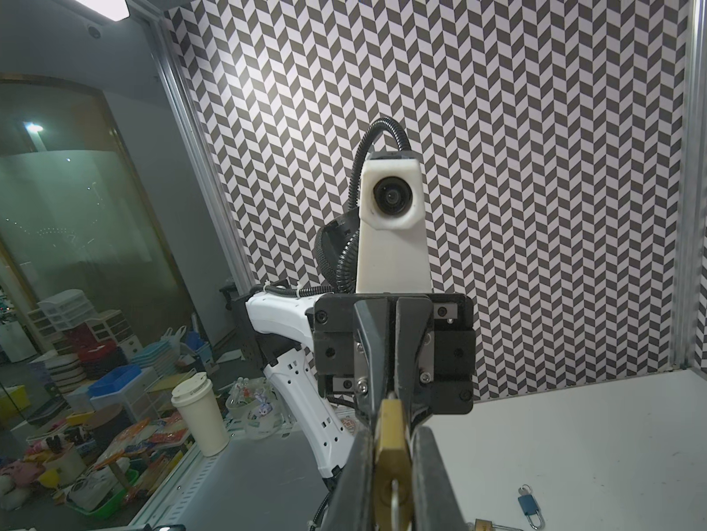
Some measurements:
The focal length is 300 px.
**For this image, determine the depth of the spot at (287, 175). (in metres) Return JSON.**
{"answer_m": 0.676}

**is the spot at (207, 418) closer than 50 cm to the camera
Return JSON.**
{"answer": false}

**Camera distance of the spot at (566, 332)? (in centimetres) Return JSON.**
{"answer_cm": 67.2}

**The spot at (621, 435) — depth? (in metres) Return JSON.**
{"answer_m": 0.499}

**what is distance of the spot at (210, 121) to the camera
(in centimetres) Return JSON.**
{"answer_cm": 67.6}

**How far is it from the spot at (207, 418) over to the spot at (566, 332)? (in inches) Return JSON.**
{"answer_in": 35.8}

